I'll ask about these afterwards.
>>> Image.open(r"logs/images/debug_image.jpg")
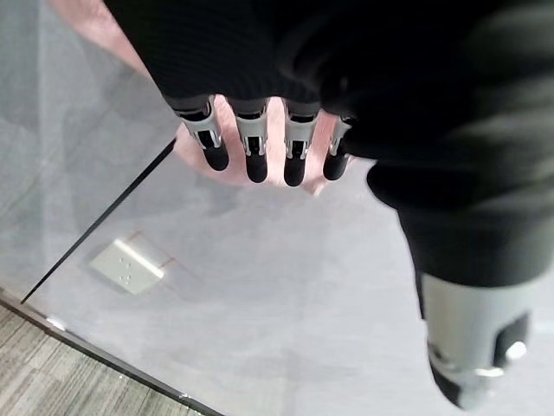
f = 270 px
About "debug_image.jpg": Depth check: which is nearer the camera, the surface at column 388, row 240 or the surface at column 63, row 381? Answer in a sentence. Weighing the surface at column 388, row 240 against the surface at column 63, row 381 for camera distance, the nearer is the surface at column 388, row 240.
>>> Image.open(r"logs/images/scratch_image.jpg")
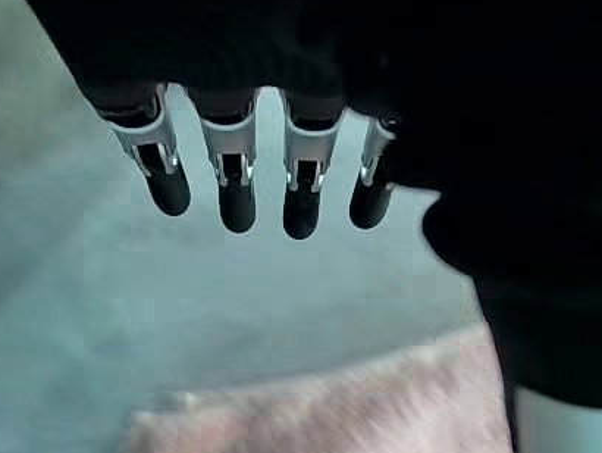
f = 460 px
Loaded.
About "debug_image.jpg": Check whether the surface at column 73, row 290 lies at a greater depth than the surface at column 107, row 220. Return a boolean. True
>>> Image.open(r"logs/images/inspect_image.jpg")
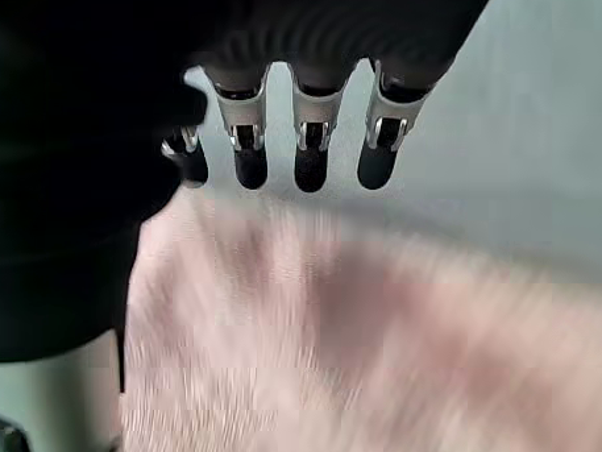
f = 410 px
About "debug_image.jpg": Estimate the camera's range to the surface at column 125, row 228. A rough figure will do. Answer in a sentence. The estimated depth of the surface at column 125, row 228 from the camera is 427 mm.
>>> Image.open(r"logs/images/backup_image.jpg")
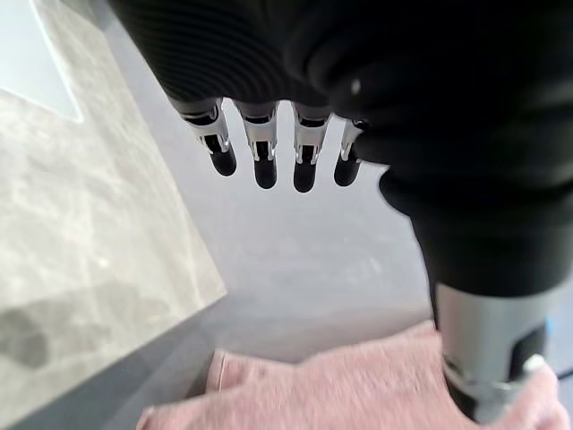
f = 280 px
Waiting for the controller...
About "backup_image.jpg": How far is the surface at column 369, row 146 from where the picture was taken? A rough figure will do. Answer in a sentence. The surface at column 369, row 146 sits 63 mm from the camera.
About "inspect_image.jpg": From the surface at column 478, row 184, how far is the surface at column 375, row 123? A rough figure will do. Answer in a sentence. The vector from the surface at column 478, row 184 to the surface at column 375, row 123 has a length of 141 mm.
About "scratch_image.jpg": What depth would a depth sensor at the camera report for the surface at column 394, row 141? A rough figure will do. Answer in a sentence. Measured from the camera, the surface at column 394, row 141 is 73 mm away.
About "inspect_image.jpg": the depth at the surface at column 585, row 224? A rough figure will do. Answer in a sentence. The z-distance from the camera to the surface at column 585, row 224 is 267 mm.
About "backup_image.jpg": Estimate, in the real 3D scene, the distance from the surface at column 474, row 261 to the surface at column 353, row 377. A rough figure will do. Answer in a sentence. The surface at column 474, row 261 and the surface at column 353, row 377 sit about 250 mm from each other.
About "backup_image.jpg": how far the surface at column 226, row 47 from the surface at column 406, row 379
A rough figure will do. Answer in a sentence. The Euclidean distance from the surface at column 226, row 47 to the surface at column 406, row 379 measures 290 mm.
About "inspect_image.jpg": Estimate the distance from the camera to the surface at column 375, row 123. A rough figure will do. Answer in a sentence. The range from the camera to the surface at column 375, row 123 is 152 mm.
